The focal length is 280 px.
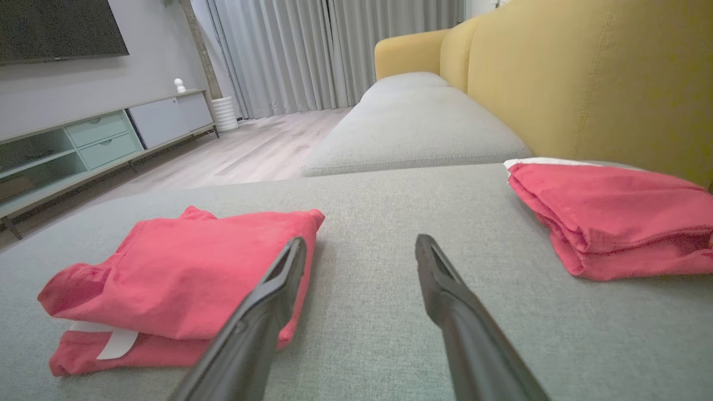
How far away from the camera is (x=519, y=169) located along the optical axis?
11.86 inches

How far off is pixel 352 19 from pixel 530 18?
308.9 centimetres

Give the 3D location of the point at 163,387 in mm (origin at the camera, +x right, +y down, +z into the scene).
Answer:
(-133, 114, 183)

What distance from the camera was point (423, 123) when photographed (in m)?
0.736

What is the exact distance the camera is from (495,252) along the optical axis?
241 mm

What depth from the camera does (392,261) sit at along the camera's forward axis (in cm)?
24.6

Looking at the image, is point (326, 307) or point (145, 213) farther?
point (145, 213)

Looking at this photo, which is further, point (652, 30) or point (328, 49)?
point (328, 49)

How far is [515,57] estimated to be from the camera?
0.741 m

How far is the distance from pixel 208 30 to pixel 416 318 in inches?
171.69

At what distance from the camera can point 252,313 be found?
0.072m

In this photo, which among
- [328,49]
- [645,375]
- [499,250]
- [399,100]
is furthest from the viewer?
[328,49]

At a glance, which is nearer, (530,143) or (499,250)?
(499,250)

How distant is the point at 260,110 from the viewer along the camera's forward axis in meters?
3.817

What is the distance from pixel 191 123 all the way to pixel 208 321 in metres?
2.982

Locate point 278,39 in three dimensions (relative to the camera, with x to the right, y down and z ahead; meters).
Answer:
(-0.965, -2.257, 3.330)

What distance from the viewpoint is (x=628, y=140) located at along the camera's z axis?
47.1cm

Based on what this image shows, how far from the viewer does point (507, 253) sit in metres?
0.239

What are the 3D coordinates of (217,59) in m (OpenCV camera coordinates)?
(-1.770, -2.072, 3.432)

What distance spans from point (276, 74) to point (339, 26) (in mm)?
1006

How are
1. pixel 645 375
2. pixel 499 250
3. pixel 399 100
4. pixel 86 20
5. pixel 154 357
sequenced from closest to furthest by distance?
pixel 645 375, pixel 154 357, pixel 499 250, pixel 399 100, pixel 86 20

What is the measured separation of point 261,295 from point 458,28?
2.174 metres

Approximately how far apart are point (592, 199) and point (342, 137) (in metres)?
0.624
